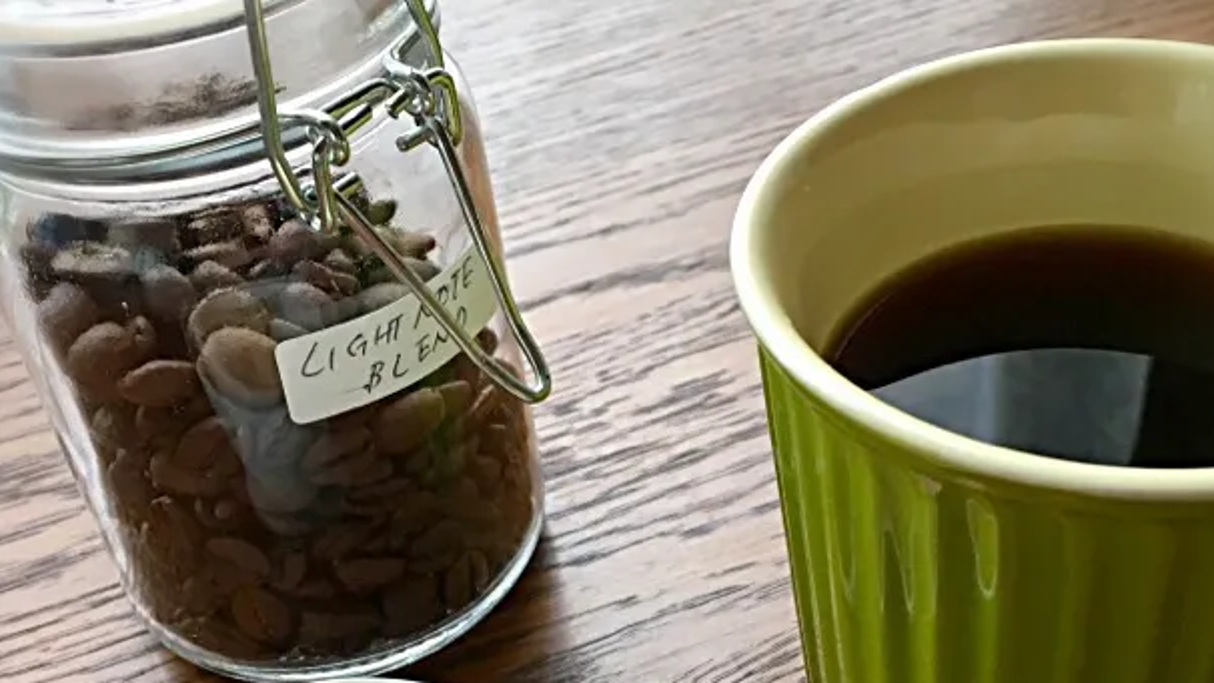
**Figure out the length of the handwritten label.**
About 3 centimetres, I think.

**how far is it the black coffee @ <1116, 351> to the mug rim @ <1160, 483>**
6 centimetres or so.

**What's the camera's distance to the handwritten label?**
Close to 31 centimetres.

